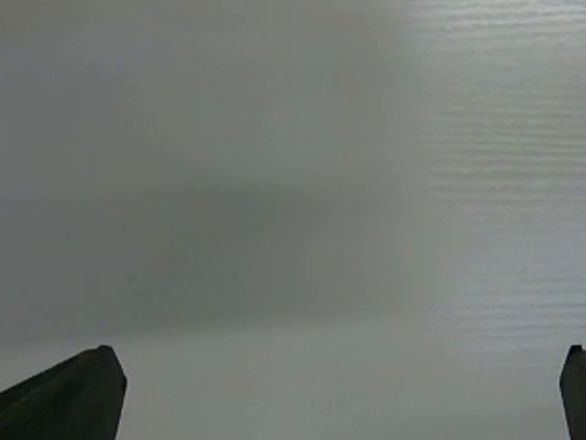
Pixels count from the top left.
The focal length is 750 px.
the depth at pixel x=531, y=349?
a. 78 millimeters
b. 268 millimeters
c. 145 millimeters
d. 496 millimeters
b
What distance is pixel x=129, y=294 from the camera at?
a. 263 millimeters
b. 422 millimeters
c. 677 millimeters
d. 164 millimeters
a
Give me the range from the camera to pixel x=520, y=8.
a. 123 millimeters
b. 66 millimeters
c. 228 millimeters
c
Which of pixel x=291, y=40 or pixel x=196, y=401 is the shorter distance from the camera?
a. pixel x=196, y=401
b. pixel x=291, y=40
b
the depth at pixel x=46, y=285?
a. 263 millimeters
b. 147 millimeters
a
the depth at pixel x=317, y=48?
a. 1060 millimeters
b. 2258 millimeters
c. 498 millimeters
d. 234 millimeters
d
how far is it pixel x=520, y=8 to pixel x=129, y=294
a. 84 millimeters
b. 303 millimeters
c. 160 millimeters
c
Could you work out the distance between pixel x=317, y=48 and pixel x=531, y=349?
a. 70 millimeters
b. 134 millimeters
b
